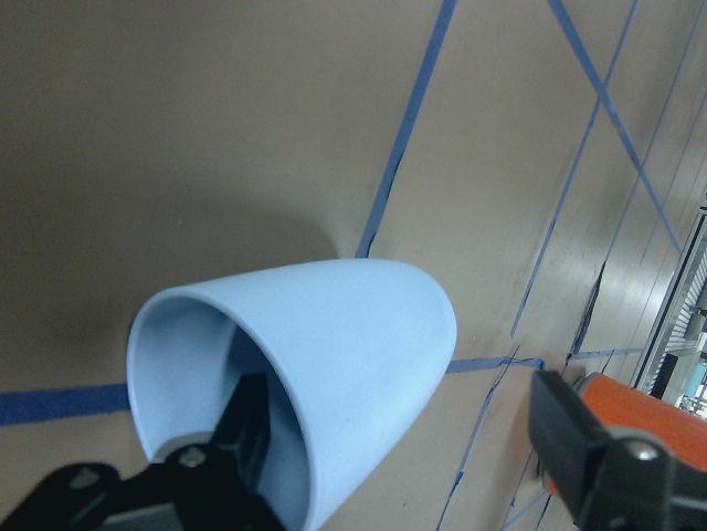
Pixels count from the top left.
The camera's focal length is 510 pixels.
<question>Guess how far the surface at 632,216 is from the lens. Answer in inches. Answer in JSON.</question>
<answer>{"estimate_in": 26.1}</answer>
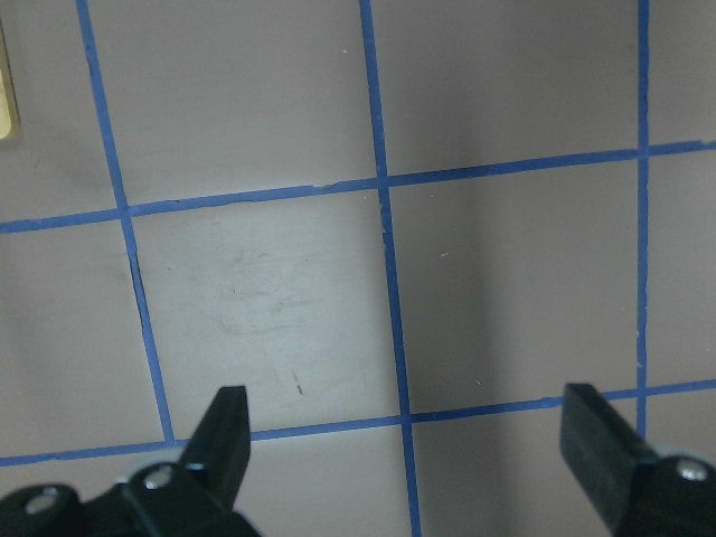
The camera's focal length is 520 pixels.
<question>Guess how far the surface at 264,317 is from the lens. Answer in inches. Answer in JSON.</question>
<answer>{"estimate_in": 19.2}</answer>
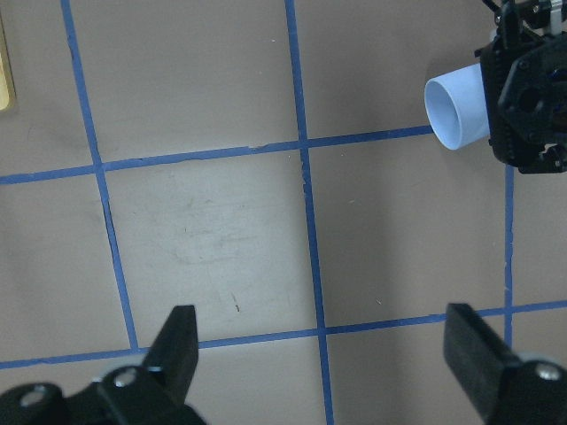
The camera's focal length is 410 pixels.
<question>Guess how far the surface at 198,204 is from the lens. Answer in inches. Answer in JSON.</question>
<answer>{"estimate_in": 18.9}</answer>
